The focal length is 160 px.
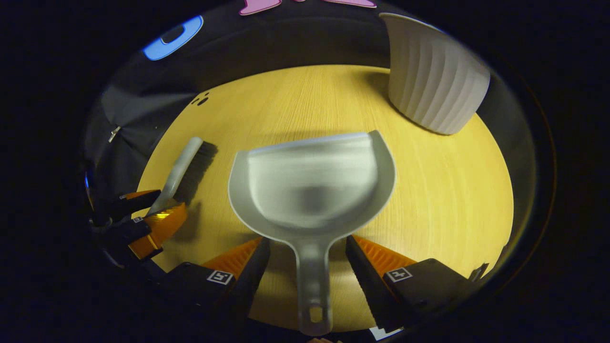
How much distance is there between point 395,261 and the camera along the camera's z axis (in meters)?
0.085

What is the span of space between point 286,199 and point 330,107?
0.212 meters

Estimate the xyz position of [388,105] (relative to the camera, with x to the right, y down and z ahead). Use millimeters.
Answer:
(172, -165, 250)

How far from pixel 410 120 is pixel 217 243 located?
1.379 feet

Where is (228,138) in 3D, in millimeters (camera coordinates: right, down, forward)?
(-162, -87, 283)

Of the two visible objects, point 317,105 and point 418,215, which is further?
point 317,105

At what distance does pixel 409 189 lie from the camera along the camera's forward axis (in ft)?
0.578

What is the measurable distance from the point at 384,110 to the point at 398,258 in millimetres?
280

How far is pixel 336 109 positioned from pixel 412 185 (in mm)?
204

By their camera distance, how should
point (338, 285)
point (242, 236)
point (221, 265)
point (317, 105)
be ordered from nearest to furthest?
point (221, 265) → point (338, 285) → point (242, 236) → point (317, 105)

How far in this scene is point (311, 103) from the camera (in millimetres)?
283

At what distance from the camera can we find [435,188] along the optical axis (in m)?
0.167

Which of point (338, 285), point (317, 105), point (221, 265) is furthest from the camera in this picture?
point (317, 105)

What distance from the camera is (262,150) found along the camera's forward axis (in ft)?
0.665

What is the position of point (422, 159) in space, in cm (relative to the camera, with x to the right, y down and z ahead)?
(18.7, -2.8, 18.9)

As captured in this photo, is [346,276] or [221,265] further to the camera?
[346,276]

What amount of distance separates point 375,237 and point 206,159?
0.329 m

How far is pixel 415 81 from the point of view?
142 millimetres

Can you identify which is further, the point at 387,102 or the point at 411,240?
the point at 387,102

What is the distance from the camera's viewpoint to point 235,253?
108mm

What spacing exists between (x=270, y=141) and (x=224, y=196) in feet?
0.433

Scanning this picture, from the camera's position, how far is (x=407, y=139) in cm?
20.9

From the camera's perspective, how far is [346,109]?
25.9 cm
